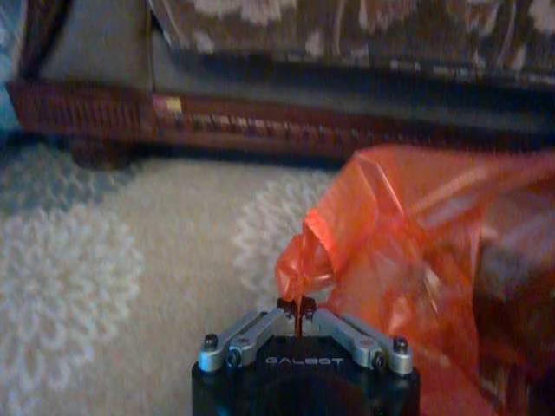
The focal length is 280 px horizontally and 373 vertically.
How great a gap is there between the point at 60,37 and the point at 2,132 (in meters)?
0.308

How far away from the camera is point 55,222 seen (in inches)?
21.66

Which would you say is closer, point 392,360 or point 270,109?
point 392,360

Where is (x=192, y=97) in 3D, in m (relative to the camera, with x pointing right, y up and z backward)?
(-0.191, 0.181, -0.601)

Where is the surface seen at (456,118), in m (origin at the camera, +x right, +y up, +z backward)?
(0.428, 0.170, -0.690)

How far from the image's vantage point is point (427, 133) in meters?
0.695

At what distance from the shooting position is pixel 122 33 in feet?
1.729

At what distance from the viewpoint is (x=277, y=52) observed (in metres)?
0.503

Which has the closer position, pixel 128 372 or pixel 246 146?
pixel 128 372

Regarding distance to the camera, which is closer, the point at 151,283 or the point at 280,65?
the point at 151,283

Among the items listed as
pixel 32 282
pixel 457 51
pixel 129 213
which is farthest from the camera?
pixel 129 213

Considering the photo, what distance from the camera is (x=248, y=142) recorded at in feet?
2.152

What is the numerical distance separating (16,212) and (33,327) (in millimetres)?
240

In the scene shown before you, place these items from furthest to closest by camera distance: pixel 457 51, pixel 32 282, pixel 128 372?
pixel 457 51, pixel 32 282, pixel 128 372

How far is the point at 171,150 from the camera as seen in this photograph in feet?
2.516

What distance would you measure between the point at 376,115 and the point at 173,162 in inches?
20.34

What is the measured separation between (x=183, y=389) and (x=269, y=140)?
0.420m

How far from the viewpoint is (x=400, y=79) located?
628 millimetres

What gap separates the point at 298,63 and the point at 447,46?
27.9 centimetres

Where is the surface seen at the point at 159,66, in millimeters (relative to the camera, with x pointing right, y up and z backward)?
(-248, 220, -571)

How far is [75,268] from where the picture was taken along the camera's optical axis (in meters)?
0.490

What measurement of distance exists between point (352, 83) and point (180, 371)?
0.535 meters

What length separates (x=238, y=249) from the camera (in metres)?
0.576
